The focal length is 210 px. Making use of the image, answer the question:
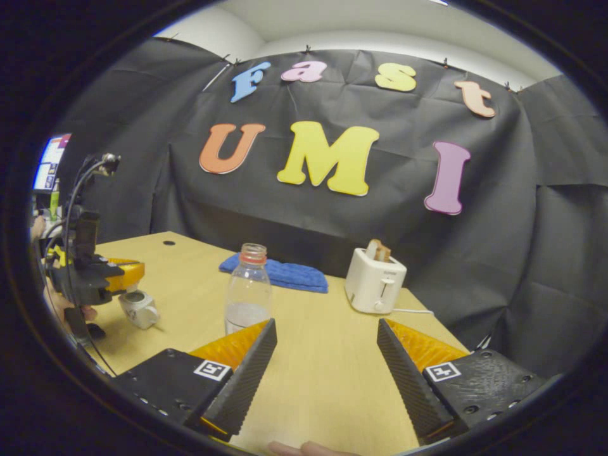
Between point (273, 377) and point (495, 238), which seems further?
point (495, 238)

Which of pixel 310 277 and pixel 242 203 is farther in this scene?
pixel 242 203

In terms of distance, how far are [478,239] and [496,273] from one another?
17.0 centimetres

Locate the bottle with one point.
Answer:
(247,288)

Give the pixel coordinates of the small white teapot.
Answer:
[139,308]

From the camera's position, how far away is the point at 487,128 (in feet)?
1.57

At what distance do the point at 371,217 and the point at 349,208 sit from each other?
0.284ft

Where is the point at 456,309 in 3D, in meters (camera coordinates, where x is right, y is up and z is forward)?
(0.553, -0.345, 0.542)

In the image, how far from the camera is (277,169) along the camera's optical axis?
81.6 cm

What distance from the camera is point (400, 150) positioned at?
25.73 inches

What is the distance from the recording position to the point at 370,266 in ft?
1.61

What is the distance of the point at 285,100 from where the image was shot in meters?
0.83

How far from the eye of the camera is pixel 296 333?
36.8 cm

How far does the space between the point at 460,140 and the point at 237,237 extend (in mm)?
1054

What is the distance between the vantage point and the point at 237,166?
887 mm

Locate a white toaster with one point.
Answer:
(375,288)

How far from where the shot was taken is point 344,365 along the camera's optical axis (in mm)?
275

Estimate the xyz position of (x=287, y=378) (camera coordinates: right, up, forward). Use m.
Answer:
(-0.036, -0.256, 0.229)

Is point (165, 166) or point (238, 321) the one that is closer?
point (238, 321)

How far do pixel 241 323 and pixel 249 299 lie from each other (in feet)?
0.14
